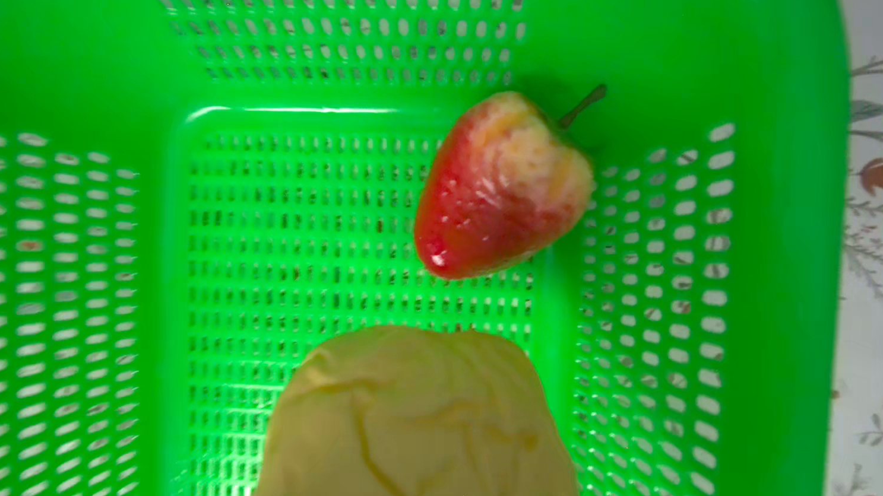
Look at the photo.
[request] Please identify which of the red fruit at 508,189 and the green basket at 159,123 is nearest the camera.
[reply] The red fruit is nearer the lens.
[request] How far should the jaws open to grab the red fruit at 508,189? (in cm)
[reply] Approximately 6.8 centimeters.
